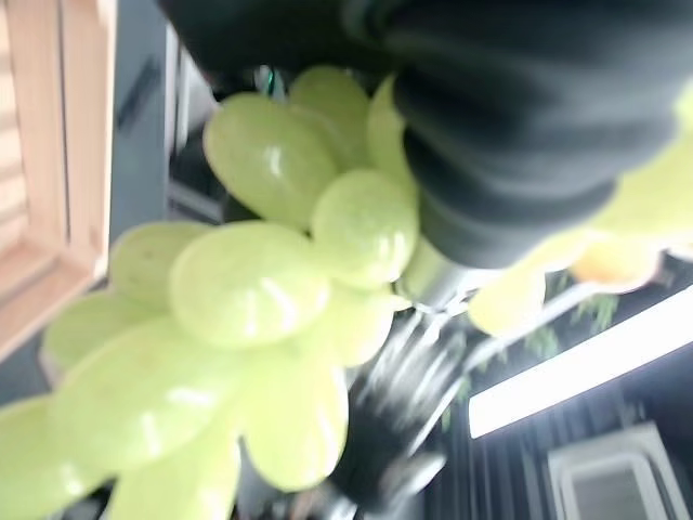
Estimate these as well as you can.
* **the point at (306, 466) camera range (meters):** 0.077
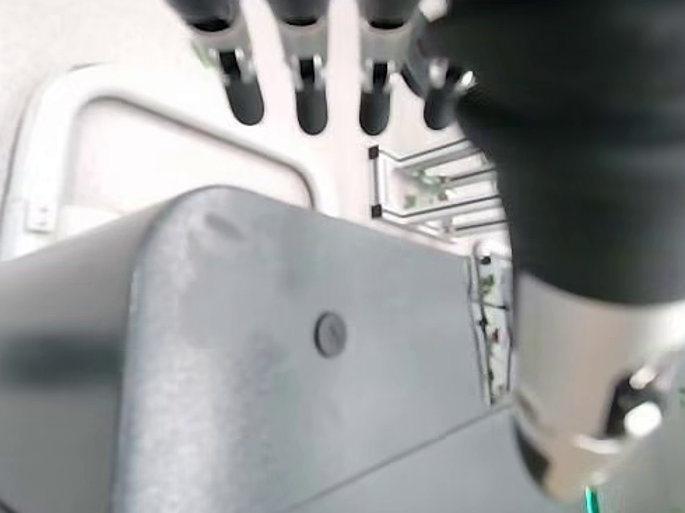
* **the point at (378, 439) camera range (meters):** 0.236
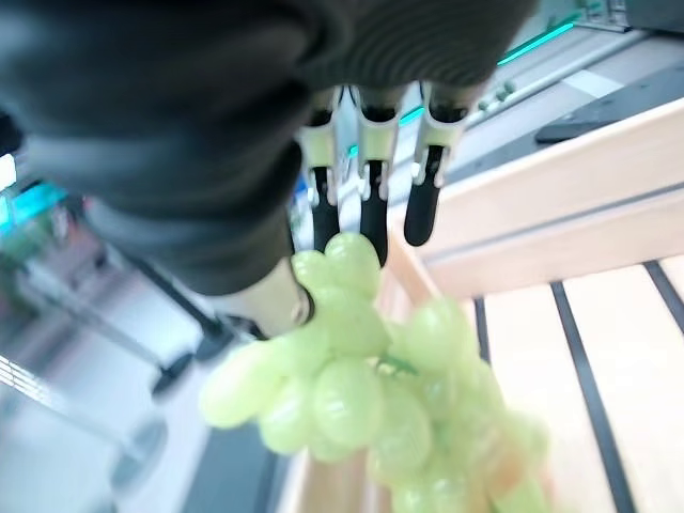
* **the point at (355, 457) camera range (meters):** 0.222
